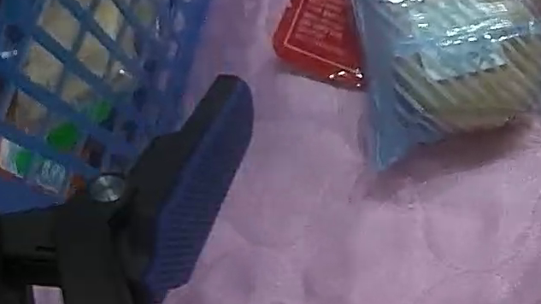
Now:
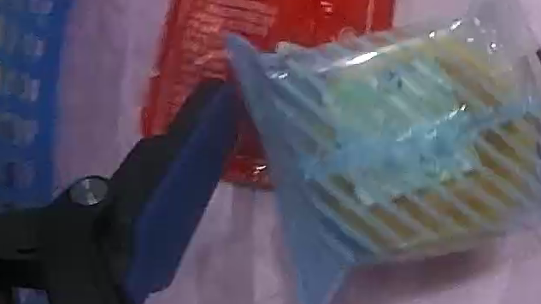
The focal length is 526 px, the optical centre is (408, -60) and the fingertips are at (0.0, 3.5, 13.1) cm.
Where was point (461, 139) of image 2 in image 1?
[496, 42]
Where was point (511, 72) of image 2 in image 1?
[530, 6]
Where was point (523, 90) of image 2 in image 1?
[537, 20]
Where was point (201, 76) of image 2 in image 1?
[322, 7]
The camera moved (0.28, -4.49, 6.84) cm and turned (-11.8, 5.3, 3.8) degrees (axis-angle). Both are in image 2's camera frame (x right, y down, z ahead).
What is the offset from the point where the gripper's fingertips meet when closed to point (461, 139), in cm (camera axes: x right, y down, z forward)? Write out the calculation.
Same point in image 1: (496, 42)
Lens distortion: large, but it has little effect on this depth
With the camera's turn undone = (496, 42) rotated by (11.8, -5.3, -3.8) degrees = (448, -72)
Parallax in y = -72 - 139 = -211 px
Pixels from centre = -72 - (-60) = -12 px
Depth = (focal length * move down - pixels from centre * move ahead) / parallax = (526 * (-4.49) - (-12) * 6.84) / (-211) = (-2361.74 - (-82.08)) / (-211) = -2279.66 / (-211) = 10.8 cm
Right of the camera ~ 1.2 cm
Down from the camera ~ 4.3 cm
Offset = (right, down, depth) - fingertips = (1.2, 4.3, 10.8) - (0.0, 3.5, 13.1) = (1.2, 0.8, -2.3) cm
Between the fingers? yes
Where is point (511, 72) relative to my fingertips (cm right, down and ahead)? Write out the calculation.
Same point in image 1: (530, 6)
Lens distortion: small
With the camera's turn undone = (530, 6) rotated by (11.8, -5.3, -3.8) degrees = (480, -109)
Parallax in y = -109 - 72 = -181 px
Pixels from centre = -109 - (-60) = -49 px
Depth = (focal length * move down - pixels from centre * move ahead) / parallax = (526 * (-4.49) - (-49) * 6.84) / (-181) = (-2361.74 - (-335.16)) / (-181) = -2026.58 / (-181) = 11.2 cm
Right of the camera = (x - centre x) * depth / focal length = (511 - 408) * 11.2 / 526 = 2.2 cm
Down from the camera = (y - centre y) * depth / focal length = (72 - (-60)) * 11.2 / 526 = 2.8 cm
Offset = (right, down, depth) - fingertips = (2.2, 2.8, 11.2) - (0.0, 3.5, 13.1) = (2.2, -0.7, -1.9) cm
Between the fingers? maybe
